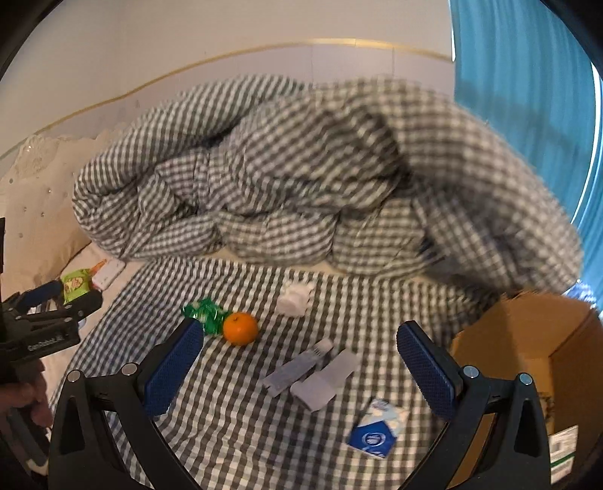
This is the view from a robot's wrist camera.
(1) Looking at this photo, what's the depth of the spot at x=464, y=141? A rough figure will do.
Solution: About 20 centimeters.
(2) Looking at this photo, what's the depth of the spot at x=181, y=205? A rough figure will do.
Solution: About 52 centimeters.
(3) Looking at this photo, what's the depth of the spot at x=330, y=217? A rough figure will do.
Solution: About 42 centimeters.
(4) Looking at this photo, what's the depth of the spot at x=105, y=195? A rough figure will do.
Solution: About 38 centimeters.
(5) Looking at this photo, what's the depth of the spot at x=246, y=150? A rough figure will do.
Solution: About 35 centimeters.
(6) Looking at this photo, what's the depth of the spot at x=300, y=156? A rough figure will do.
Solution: About 34 centimeters.
